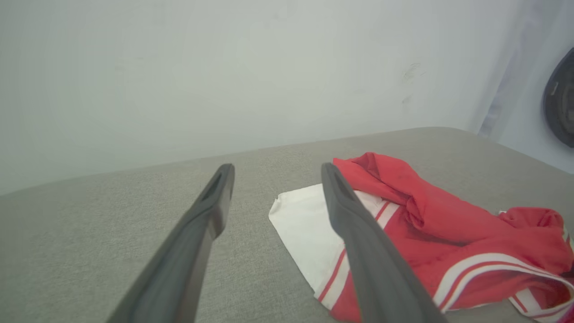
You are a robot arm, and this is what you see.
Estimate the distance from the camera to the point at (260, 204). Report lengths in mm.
300 mm.
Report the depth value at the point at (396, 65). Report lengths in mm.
713 mm.
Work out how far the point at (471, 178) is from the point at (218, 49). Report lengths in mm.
583 mm.
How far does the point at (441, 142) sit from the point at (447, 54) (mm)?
474 mm.
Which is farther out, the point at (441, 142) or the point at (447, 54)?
The point at (447, 54).
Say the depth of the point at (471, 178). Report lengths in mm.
360 mm.
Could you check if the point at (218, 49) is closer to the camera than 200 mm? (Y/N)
N.
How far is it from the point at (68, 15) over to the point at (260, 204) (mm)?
545 mm.
